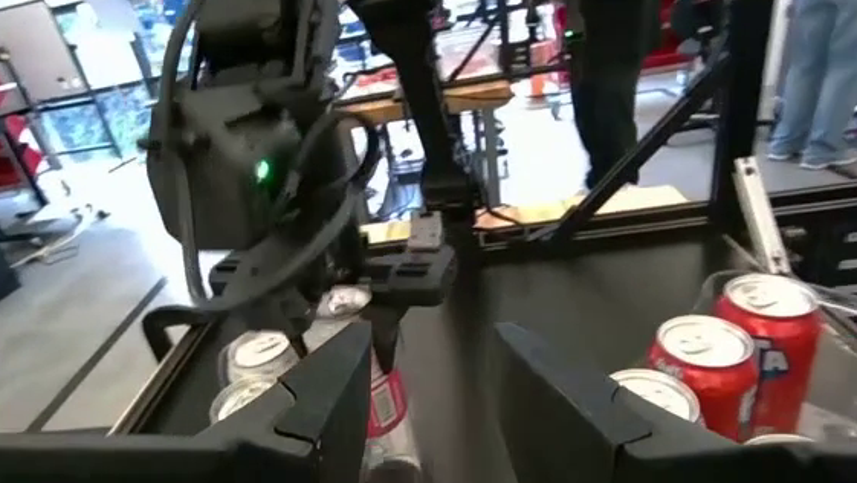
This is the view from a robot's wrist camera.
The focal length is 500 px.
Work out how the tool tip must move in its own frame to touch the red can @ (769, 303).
right: 26.5 cm, down: 9.5 cm, forward: 22.8 cm
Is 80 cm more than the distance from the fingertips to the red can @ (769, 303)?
yes
